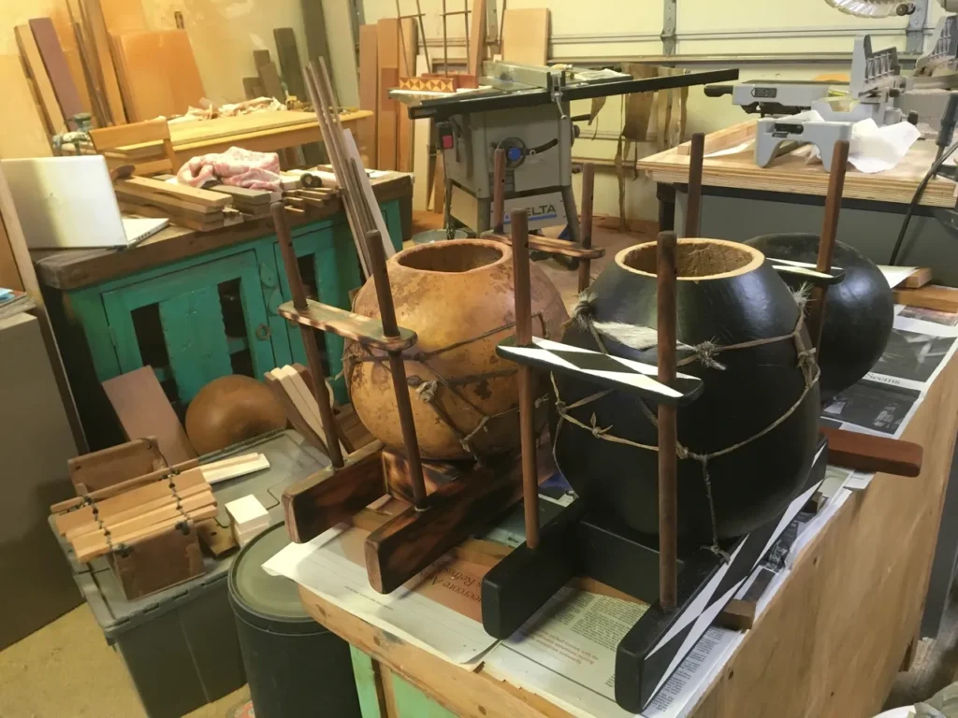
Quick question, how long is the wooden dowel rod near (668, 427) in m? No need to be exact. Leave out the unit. 0.4
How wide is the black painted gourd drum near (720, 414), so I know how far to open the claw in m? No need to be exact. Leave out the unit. 0.3
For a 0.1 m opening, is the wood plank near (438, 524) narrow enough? yes
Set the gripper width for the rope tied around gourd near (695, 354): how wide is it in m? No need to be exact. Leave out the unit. 0.3
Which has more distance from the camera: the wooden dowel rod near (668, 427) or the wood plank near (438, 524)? wood plank
